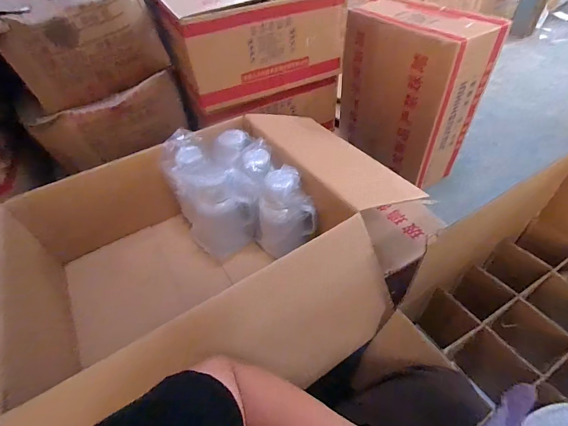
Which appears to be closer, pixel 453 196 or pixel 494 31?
pixel 494 31

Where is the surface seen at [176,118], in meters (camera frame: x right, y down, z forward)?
(-0.370, -0.325, 1.067)

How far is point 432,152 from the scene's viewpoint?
3.885ft

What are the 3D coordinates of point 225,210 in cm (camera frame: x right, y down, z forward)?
(-15.4, -0.8, 81.4)

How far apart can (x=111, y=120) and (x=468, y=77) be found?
1172 millimetres

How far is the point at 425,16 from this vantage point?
1048 mm

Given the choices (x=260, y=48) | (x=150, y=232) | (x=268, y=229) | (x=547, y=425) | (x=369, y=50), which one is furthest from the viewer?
(x=369, y=50)

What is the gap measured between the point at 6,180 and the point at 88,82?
0.37 meters

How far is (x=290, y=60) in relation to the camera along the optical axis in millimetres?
999

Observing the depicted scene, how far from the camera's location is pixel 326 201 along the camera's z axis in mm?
757

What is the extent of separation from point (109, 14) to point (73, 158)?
0.56 metres

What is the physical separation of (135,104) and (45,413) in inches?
34.43

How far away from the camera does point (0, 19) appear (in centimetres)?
73.7

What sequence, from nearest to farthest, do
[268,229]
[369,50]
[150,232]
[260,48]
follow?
1. [268,229]
2. [260,48]
3. [150,232]
4. [369,50]

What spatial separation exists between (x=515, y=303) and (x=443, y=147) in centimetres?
76.1

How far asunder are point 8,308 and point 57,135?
1.876 ft

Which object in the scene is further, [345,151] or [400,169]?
[400,169]

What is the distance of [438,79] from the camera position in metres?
1.00

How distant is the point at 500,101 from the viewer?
171.7 centimetres

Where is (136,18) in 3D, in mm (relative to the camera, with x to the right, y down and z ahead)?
(-417, -547, 876)

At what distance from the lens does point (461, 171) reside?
55.91 inches

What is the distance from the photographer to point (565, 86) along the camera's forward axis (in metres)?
1.72
